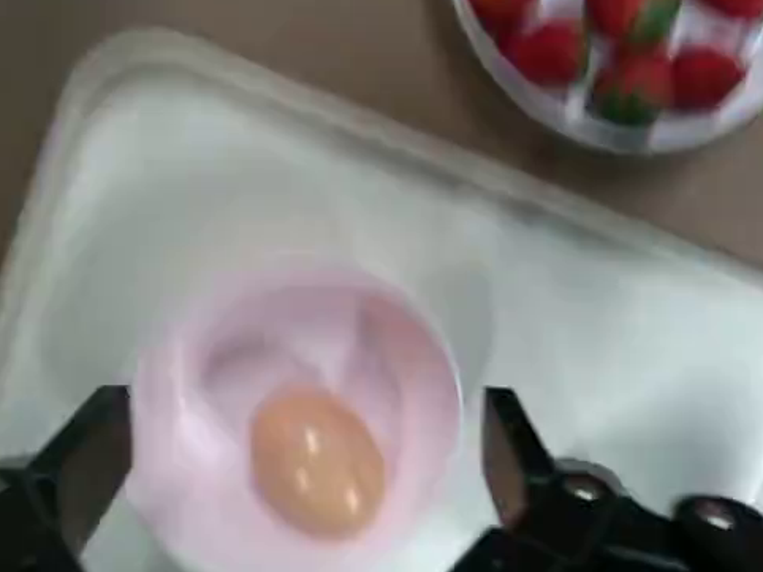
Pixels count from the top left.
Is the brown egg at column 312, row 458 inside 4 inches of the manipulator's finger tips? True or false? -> true
